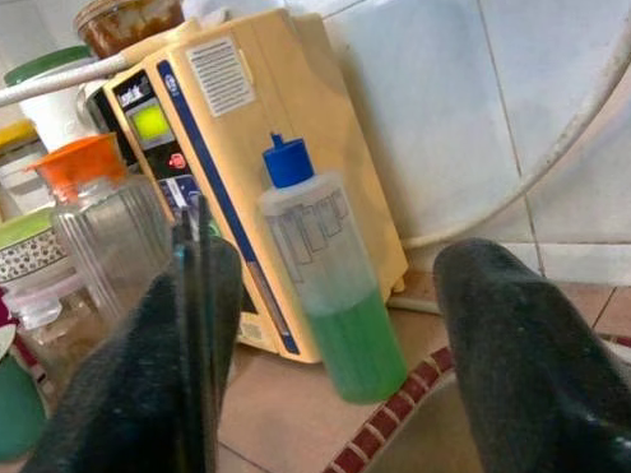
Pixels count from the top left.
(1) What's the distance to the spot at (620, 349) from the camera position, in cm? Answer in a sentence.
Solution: The distance from the camera to the spot at (620, 349) is 34.0 cm.
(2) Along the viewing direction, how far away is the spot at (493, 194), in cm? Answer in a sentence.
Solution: From where the picture was taken, the spot at (493, 194) is about 43.6 cm away.
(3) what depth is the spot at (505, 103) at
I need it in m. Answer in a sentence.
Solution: Measured from the camera, the spot at (505, 103) is 0.394 m away.
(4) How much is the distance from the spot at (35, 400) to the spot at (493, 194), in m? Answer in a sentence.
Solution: The 3D distance between the spot at (35, 400) and the spot at (493, 194) comes to 0.469 m.
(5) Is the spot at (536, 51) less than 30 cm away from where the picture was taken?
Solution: No
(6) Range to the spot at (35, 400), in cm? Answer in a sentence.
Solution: The camera is separated from the spot at (35, 400) by 49.1 cm.
